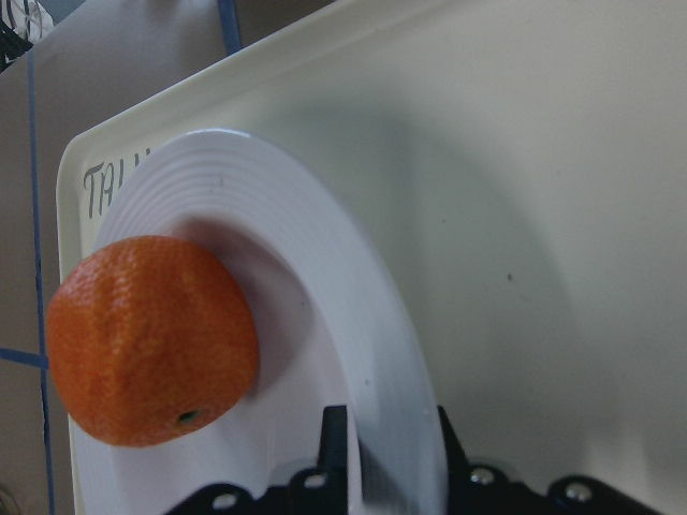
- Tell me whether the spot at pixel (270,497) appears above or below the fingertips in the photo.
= below
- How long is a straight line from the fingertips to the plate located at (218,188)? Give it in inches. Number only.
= 3.9
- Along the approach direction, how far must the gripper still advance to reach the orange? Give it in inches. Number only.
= 0.7
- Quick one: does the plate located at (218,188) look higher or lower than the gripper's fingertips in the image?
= higher
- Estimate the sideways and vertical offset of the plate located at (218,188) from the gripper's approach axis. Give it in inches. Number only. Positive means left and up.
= +2.2, +3.1
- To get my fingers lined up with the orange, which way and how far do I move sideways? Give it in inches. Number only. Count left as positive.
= +3.1
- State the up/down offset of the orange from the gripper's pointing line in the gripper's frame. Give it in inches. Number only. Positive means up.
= +1.2
